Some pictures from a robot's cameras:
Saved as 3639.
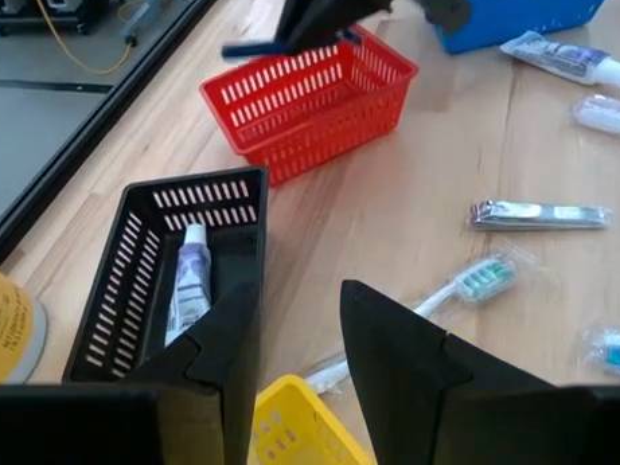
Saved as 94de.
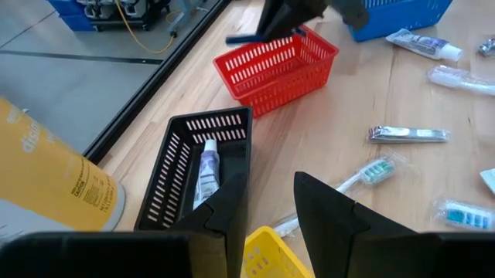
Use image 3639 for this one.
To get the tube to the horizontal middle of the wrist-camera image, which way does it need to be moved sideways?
left
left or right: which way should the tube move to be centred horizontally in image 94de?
left
